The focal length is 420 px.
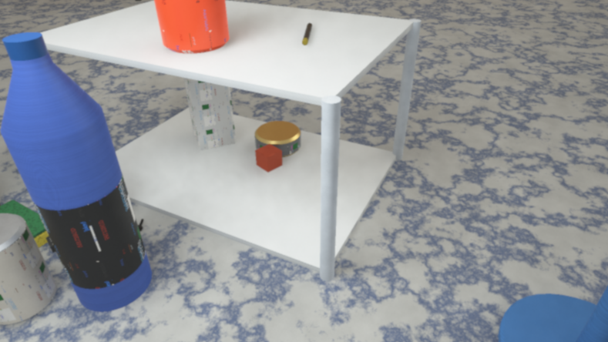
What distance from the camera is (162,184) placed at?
2.266 ft

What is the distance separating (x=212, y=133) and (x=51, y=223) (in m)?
0.38

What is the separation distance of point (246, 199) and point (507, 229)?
0.39 metres

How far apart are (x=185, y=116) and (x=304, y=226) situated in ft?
1.43

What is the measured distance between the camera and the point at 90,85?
1068mm

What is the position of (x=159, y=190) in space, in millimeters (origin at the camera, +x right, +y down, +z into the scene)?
(-233, 32, 677)

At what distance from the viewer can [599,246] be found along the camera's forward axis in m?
0.57

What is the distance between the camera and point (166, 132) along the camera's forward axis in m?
0.84

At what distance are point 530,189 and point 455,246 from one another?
0.668ft

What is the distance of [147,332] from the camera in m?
0.47

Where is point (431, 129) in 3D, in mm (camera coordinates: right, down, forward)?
(259, -84, 850)

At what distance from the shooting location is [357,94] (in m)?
1.00

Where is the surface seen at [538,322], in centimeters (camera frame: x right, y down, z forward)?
(25.6, 16.5, 46.1)

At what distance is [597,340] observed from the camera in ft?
1.31

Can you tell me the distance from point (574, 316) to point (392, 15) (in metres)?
1.38

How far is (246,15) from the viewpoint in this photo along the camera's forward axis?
26.19 inches

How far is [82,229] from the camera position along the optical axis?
1.396 ft
